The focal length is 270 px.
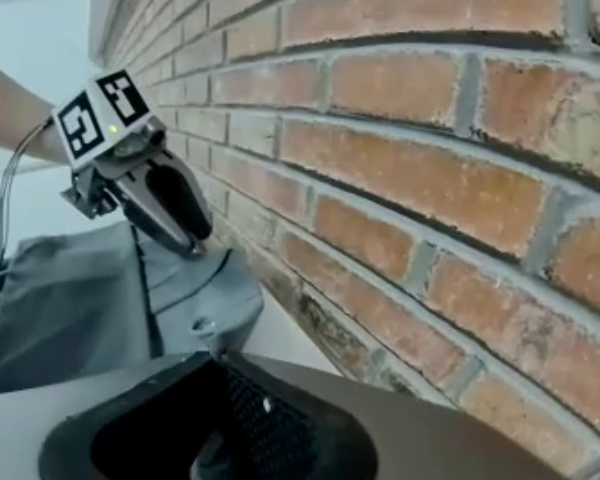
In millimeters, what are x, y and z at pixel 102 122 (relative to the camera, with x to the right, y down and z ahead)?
(-155, -97, 168)

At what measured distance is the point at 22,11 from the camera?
1.08 m

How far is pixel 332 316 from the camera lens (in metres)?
0.29

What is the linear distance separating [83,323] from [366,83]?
0.31m

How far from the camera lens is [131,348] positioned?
179mm

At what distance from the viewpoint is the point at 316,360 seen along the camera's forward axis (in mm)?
219

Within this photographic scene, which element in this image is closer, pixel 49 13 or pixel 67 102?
pixel 67 102

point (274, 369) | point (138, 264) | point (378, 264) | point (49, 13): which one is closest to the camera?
point (274, 369)

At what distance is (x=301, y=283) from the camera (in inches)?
12.56

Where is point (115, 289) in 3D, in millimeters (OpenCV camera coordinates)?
(-190, 56, 238)

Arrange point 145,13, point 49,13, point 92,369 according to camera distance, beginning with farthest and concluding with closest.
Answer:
point 49,13
point 145,13
point 92,369

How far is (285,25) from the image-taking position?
0.749 feet

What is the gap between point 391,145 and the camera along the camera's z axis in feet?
0.64

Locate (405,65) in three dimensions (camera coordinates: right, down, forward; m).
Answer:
(0.078, -0.115, 0.167)

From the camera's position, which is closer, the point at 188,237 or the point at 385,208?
the point at 385,208

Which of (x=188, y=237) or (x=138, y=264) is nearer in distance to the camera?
(x=188, y=237)

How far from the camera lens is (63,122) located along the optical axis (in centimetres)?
16.9

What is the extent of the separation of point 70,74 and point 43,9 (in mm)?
706

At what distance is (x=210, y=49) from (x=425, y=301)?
16.71 inches

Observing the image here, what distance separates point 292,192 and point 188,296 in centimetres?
15.5

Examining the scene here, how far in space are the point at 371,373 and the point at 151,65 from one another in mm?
846

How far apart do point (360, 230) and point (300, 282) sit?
11.4 centimetres

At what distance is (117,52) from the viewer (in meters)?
1.02
